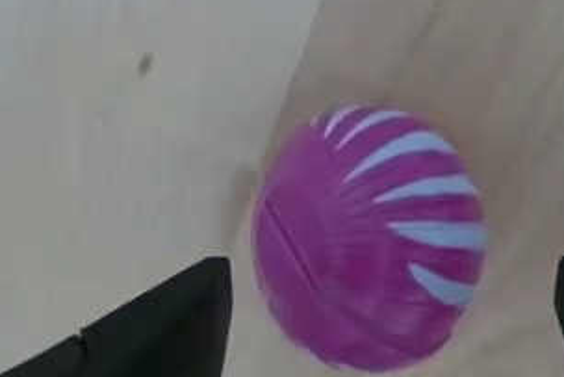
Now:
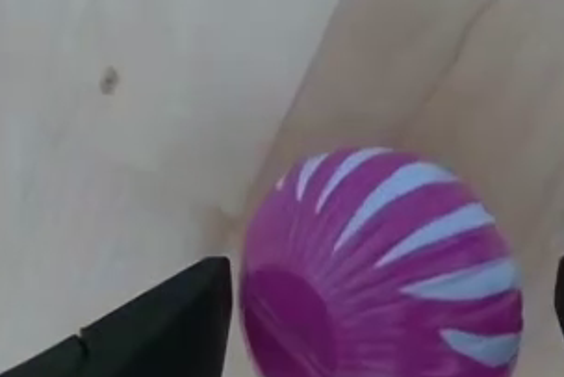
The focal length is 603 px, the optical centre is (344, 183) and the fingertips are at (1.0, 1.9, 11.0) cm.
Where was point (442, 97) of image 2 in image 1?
[420, 61]
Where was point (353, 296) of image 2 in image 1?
[350, 220]
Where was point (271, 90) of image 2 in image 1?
[275, 65]
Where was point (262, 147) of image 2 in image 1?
[273, 113]
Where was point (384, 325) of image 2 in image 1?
[371, 249]
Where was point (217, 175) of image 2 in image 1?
[237, 138]
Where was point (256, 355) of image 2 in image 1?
[259, 252]
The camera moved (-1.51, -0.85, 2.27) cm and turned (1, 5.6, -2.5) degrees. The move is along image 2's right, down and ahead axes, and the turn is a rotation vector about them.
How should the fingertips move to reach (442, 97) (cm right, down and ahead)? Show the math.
In image 1: (420, 61)
Lens distortion: small
Corrected for the turn = (420, 61) rotated by (-1, -5.6, 2.5) degrees = (365, 75)
Shift in x = 365 - 442 = -77 px
Pixels from centre = 365 - 344 = 21 px
Depth = (focal length * move right - pixels from centre * move ahead) / shift = (603 * (-1.51) - 21 * 2.27) / (-77) = (-910.53 - 47.67) / (-77) = -958.2 / (-77) = 12.4 cm
Right of the camera = (x - centre x) * depth / focal length = (442 - 344) * 12.4 / 603 = 2.0 cm
Down from the camera = (y - centre y) * depth / focal length = (97 - 183) * 12.4 / 603 = -1.8 cm
Offset = (right, down, depth) - fingertips = (2.0, -1.8, 12.4) - (1.0, 1.9, 11.0) = (1.0, -3.7, 1.4) cm
Between the fingers? no
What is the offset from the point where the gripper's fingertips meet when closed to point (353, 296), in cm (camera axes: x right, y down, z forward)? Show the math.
In image 1: (350, 220)
Lens distortion: small
Corrected for the turn = (350, 220) rotated by (-1, -5.6, 2.5) degrees = (289, 230)
Shift in y = 230 - 296 = -66 px
Pixels from centre = 230 - 183 = 47 px
Depth = (focal length * move down - pixels from centre * move ahead) / shift = (603 * (-0.85) - 47 * 2.27) / (-66) = (-512.55 - 106.69) / (-66) = -619.24 / (-66) = 9.4 cm
Right of the camera = (x - centre x) * depth / focal length = (353 - 344) * 9.4 / 603 = 0.1 cm
Down from the camera = (y - centre y) * depth / focal length = (296 - 183) * 9.4 / 603 = 1.8 cm
Offset = (right, down, depth) - fingertips = (0.1, 1.8, 9.4) - (1.0, 1.9, 11.0) = (-0.9, -0.1, -1.6) cm
Between the fingers? yes
